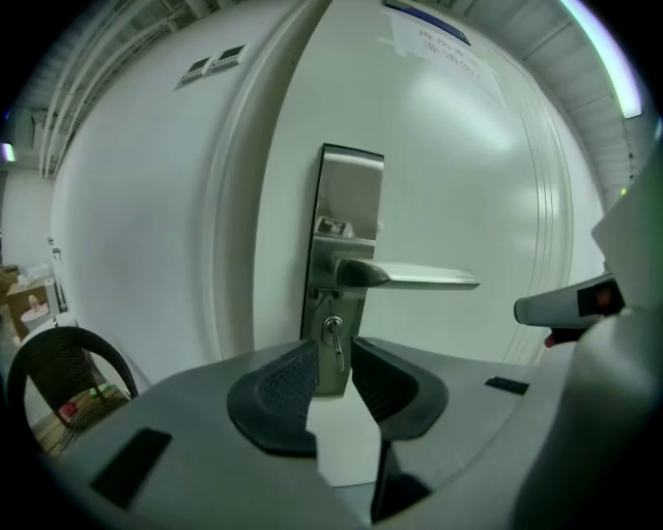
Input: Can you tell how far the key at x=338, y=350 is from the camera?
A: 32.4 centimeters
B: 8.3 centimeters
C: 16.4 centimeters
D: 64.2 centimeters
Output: C: 16.4 centimeters
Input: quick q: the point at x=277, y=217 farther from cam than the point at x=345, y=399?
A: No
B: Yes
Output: A: No
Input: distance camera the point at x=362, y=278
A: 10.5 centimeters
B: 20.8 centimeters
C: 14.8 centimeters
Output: A: 10.5 centimeters
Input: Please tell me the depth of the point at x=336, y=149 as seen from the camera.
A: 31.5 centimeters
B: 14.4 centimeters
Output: B: 14.4 centimeters
